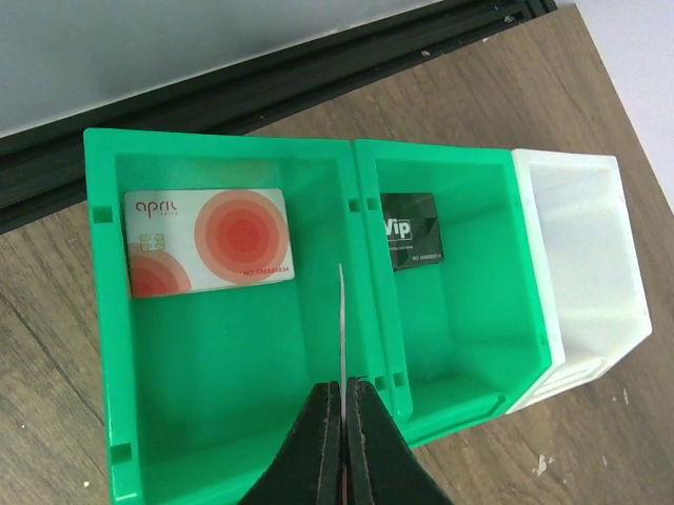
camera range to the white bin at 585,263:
13.6 inches
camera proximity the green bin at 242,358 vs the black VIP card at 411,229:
The green bin
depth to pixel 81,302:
8.5 inches
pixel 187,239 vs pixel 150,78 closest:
Pixel 187,239
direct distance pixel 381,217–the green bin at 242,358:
4.7 inches
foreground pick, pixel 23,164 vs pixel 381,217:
Pixel 381,217
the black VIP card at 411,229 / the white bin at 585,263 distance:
6.4 inches
